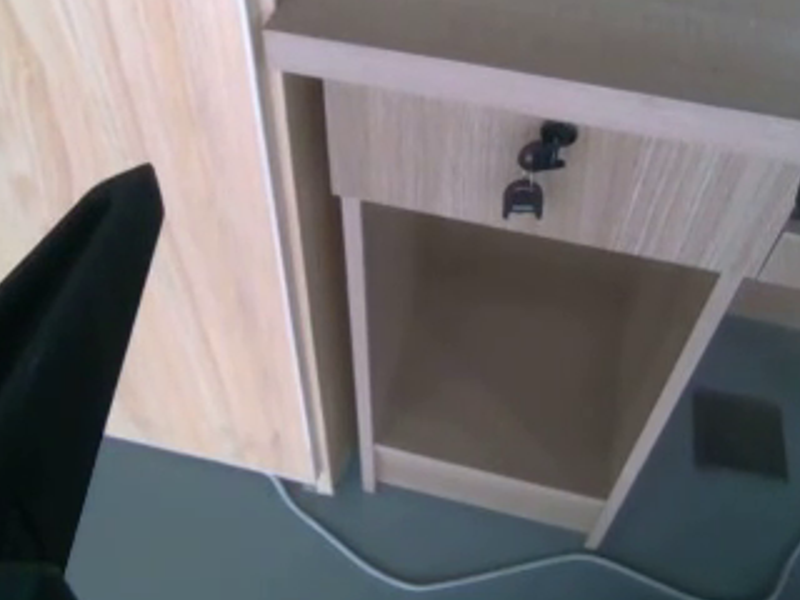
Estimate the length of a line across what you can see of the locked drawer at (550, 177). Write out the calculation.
True size ≈ 28.7 cm
Edge pixels: (328, 134), (784, 223)
Apparent size = sqrt((784 - 328)^2 + (223 - 134)^2) = 465 px
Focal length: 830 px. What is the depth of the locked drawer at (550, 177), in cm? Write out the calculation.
Depth = focal length * true size / apparent size = 830 * 28.7 / 465 = 51.2 cm
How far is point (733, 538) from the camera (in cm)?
101.1
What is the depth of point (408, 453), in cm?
93.3
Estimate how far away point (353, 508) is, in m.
1.022
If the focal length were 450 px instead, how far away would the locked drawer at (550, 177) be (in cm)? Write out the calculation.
Depth = focal length * true size / apparent size = 450 * 28.7 / 465 = 27.8 cm
